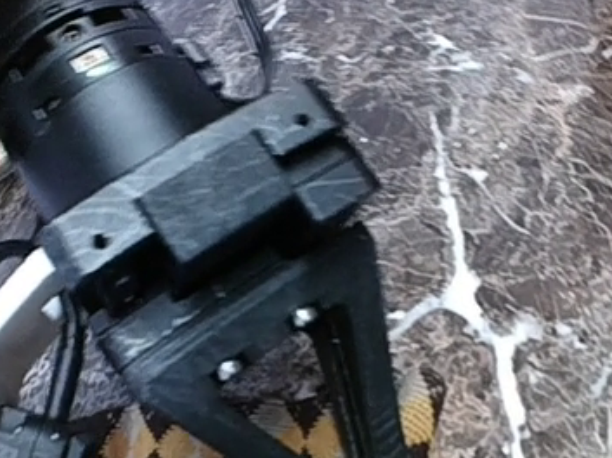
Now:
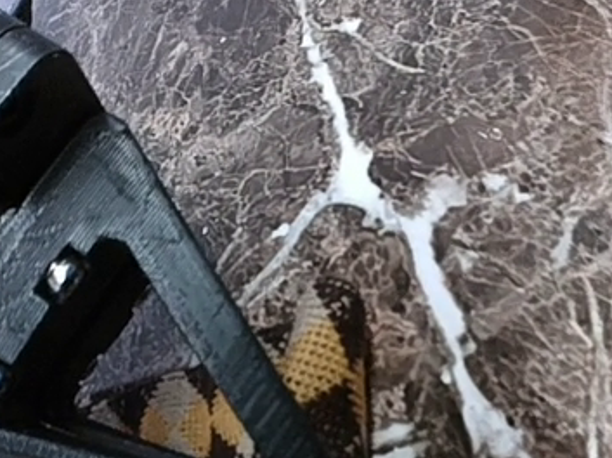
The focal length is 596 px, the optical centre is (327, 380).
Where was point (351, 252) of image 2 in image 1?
[451, 347]
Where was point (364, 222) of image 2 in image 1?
[465, 330]
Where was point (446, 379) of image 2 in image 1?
[505, 450]
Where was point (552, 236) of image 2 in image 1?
[593, 376]
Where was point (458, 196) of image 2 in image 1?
[536, 332]
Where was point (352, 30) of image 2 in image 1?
[479, 179]
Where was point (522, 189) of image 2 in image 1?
[580, 340]
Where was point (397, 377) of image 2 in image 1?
[471, 442]
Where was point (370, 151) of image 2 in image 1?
[478, 280]
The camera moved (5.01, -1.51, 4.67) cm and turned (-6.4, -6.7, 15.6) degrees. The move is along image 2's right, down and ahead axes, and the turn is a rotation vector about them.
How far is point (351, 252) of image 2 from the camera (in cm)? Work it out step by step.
Match in image 1: (451, 347)
Lens distortion: small
Without the rotation = (451, 347) rotated by (6.4, 6.7, -15.6) degrees = (504, 235)
Shift in x = 504 - 351 = 153 px
Pixels from centre = 504 - 327 = 177 px
Depth = (focal length * move right - pixels from centre * move ahead) / shift = (596 * 5.01 - 177 * 4.67) / 153 = (2985.96 - 826.59) / 153 = 2159.37 / 153 = 14.1 cm
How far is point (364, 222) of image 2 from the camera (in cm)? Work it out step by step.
Match in image 1: (465, 330)
Lens distortion: small
Without the rotation = (465, 330) rotated by (6.4, 6.7, -15.6) degrees = (514, 213)
Shift in x = 514 - 364 = 150 px
Pixels from centre = 514 - 327 = 187 px
Depth = (focal length * move right - pixels from centre * move ahead) / shift = (596 * 5.01 - 187 * 4.67) / 150 = (2985.96 - 873.29) / 150 = 2112.67 / 150 = 14.1 cm
